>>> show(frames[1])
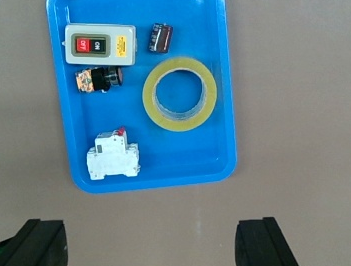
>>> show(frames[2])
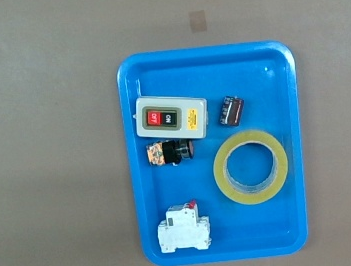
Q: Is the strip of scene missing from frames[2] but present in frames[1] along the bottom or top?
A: Bottom
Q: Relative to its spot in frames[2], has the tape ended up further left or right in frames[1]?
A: Left
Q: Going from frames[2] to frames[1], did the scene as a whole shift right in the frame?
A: No
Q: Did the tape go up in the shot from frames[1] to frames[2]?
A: No
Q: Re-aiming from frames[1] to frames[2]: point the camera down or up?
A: Up
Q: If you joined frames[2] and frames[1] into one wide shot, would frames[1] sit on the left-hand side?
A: No
